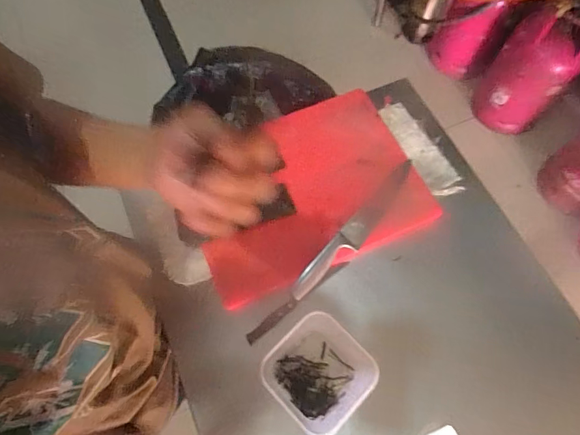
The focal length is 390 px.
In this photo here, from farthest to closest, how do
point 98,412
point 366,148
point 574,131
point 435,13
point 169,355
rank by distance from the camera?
point 435,13 → point 574,131 → point 366,148 → point 169,355 → point 98,412

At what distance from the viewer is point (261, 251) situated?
24.54 inches

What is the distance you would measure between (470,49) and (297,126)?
132.0 centimetres

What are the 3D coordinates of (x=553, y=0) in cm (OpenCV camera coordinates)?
(81.7, -67.3, 122.0)

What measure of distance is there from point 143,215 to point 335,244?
325 mm

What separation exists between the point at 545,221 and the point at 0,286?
175.1 cm

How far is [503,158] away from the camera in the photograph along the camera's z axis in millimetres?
1630

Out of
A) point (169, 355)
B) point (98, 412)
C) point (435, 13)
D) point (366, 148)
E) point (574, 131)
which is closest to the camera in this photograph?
point (98, 412)

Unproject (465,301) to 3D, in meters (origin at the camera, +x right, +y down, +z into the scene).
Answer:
(0.306, 0.146, 0.687)

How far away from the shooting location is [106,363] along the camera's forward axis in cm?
43.3

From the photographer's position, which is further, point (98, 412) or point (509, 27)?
point (509, 27)

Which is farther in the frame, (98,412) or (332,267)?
(332,267)

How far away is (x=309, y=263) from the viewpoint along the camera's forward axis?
24.10 inches

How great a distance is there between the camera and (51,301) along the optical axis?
0.332 metres

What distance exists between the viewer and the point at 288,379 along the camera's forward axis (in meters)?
0.562

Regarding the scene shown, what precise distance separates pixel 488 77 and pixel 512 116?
18.2cm

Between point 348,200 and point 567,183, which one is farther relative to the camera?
point 567,183

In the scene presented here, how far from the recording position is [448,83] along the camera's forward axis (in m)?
1.793

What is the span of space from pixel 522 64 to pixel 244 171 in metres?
1.562

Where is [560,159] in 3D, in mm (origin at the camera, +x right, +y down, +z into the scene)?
(993, -212, 1448)

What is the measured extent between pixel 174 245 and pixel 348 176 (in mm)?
311

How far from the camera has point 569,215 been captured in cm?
147.8

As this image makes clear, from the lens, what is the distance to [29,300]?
0.307m
